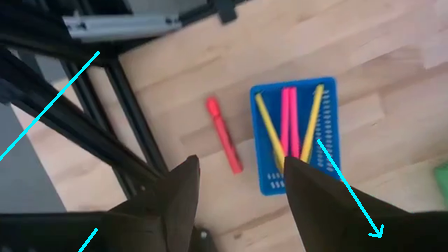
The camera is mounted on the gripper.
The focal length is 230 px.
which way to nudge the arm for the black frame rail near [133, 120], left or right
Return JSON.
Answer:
{"answer": "left"}
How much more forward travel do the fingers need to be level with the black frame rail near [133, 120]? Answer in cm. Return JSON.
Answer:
{"answer_cm": 22.3}
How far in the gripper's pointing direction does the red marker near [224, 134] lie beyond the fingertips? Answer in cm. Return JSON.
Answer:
{"answer_cm": 22.1}
